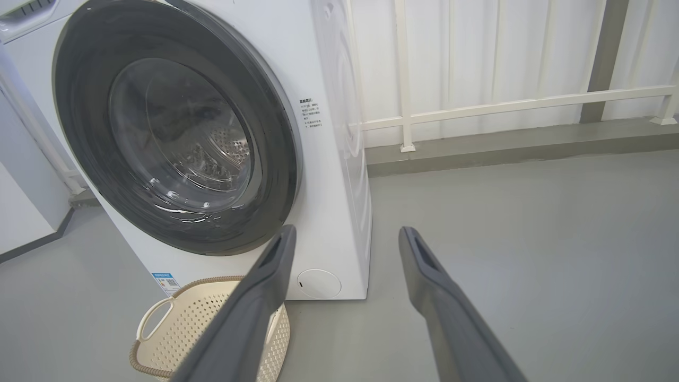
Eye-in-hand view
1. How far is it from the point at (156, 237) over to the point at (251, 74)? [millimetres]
432 mm
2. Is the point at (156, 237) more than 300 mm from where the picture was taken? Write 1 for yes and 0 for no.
1
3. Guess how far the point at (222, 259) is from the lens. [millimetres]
603 mm
